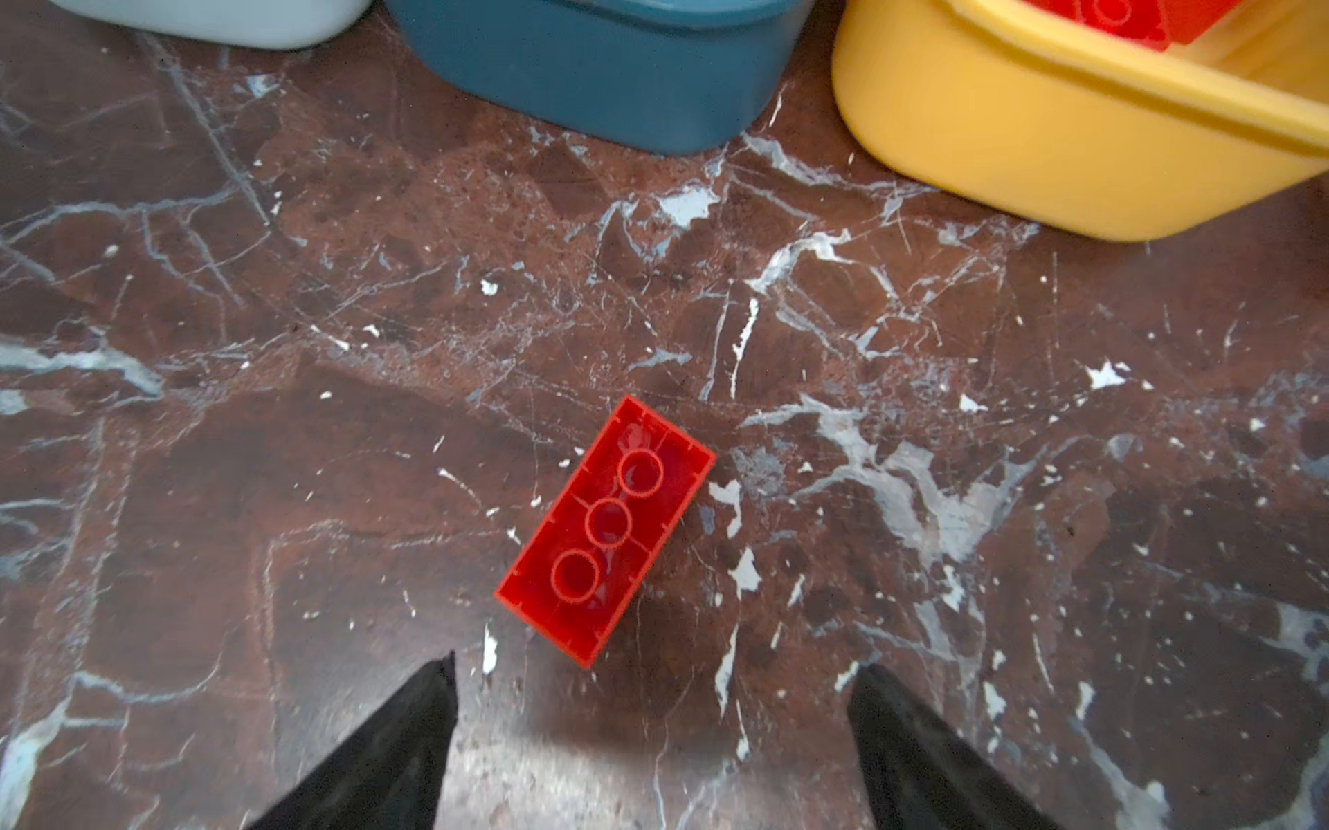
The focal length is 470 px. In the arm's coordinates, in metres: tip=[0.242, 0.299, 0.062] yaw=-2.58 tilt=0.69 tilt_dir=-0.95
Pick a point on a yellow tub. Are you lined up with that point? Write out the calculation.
Yellow tub: at (1114, 140)
Where the gripper would land if lowered straight down: (649, 631)
Offset right in the picture ~ 0.127 m
Offset up in the picture ~ 0.125 m
Picture right, in the arm's axes = (cos(yaw), sin(yaw)) = (cos(-2.58), sin(-2.58)) = (-0.846, -0.533)
Picture up, in the arm's axes = (-sin(yaw), cos(yaw)) = (0.533, -0.846)
Move = offset right * picture right + offset up * picture up = 0.127 * (-0.846, -0.533) + 0.125 * (0.533, -0.846) = (-0.041, -0.173) m
Target = tip + move = (0.242, 0.299) + (-0.041, -0.173) = (0.201, 0.126) m
Length of the move = sqrt((-0.041)**2 + (-0.173)**2) = 0.178 m
Lined up (within 0.02 m)? 0.178 >= 0.02, so no
